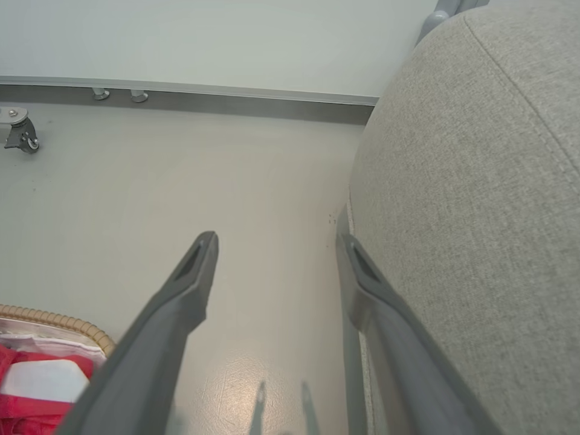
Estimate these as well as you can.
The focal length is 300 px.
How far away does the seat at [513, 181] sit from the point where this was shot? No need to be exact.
157 millimetres
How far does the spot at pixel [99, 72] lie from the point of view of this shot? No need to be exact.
559 millimetres
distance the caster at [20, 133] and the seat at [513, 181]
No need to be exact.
730 millimetres
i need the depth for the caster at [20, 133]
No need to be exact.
508 millimetres
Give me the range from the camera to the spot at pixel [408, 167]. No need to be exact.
232 millimetres
